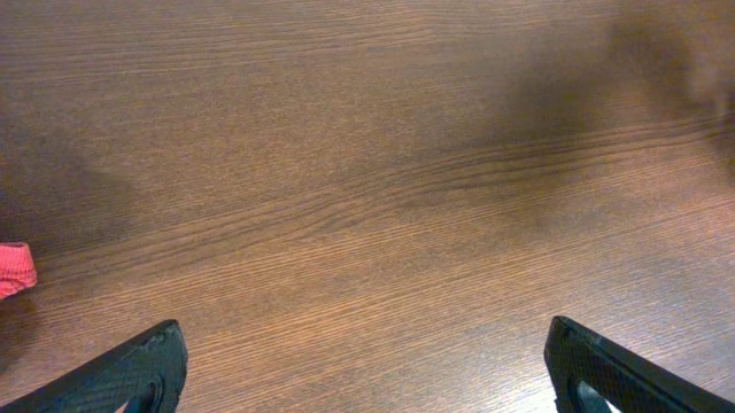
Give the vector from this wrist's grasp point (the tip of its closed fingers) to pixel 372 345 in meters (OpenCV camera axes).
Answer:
(0.004, 0.065, 0.171)

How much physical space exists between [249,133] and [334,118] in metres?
0.074

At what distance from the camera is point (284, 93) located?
1.079ft

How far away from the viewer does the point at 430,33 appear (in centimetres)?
38.7

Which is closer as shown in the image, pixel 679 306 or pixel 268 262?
pixel 268 262

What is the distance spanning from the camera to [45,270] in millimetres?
246

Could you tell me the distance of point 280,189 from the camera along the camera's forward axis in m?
0.296

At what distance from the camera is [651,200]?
359 mm

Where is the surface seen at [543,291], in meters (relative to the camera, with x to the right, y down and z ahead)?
(0.144, 0.070, 0.305)

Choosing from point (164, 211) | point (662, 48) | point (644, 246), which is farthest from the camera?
point (662, 48)

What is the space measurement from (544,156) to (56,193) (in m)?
0.404

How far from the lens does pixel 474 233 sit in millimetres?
313

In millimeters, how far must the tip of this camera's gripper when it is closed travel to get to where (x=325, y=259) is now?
190

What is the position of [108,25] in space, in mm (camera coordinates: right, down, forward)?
(-228, -159, 323)

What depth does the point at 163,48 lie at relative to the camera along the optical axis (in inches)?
12.75

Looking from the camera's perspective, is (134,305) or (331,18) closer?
(134,305)

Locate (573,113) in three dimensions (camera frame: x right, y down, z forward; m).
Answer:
(0.211, -0.098, 0.382)

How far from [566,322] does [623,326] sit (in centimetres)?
28.3

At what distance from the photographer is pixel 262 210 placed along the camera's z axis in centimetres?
28.7

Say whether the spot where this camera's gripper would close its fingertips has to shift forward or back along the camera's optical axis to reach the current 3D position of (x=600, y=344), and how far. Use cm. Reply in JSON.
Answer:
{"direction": "back", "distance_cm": 1.9}

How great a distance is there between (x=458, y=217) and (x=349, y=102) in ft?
0.462

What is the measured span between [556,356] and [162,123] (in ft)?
1.033

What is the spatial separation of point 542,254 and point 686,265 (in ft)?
0.478

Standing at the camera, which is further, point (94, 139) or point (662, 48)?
point (662, 48)

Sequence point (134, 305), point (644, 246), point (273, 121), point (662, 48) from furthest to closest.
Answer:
point (662, 48) > point (644, 246) > point (273, 121) > point (134, 305)

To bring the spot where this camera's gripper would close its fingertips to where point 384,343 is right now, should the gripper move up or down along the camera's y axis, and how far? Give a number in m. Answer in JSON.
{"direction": "down", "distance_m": 0.065}

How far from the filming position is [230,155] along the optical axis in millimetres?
299
